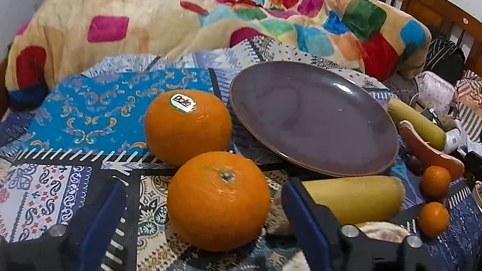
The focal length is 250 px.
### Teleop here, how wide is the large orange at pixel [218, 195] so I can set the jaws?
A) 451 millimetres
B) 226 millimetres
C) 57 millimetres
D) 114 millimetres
C

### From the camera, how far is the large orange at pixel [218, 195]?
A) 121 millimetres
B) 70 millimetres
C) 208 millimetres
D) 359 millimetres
A

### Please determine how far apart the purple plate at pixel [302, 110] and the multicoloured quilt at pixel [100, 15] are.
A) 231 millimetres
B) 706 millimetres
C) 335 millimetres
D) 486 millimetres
D

